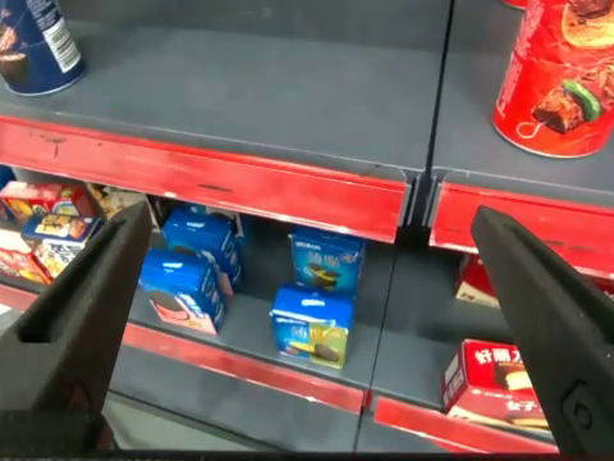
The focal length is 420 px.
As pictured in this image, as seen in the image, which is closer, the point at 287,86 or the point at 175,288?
the point at 287,86

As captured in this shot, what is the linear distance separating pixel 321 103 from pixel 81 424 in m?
0.28

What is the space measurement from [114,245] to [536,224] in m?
0.23

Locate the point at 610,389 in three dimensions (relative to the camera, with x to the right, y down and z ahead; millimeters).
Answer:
(51, 27, 73)

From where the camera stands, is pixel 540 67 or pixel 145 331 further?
pixel 145 331

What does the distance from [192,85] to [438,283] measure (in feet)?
1.68

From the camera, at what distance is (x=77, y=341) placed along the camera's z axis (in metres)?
0.08

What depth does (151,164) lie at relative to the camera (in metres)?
0.29

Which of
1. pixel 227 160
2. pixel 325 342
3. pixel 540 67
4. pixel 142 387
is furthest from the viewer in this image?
pixel 142 387

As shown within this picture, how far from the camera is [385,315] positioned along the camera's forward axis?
0.66 m

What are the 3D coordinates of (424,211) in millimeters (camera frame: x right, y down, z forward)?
(73, -12, 267)

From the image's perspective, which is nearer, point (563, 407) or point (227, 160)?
point (563, 407)

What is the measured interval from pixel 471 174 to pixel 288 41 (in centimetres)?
20.4

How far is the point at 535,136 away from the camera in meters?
0.25

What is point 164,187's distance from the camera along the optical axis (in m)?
0.30

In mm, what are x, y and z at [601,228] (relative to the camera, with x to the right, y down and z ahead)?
(162, -1, 237)

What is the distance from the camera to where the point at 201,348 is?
644 mm

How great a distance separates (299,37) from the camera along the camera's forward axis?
0.36 meters

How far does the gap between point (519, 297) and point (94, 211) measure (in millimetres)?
761

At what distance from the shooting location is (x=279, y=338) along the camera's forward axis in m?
0.58

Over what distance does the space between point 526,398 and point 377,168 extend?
0.38 metres

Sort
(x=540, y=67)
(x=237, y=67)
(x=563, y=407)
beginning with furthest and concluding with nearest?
(x=237, y=67), (x=540, y=67), (x=563, y=407)

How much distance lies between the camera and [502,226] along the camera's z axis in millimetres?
114
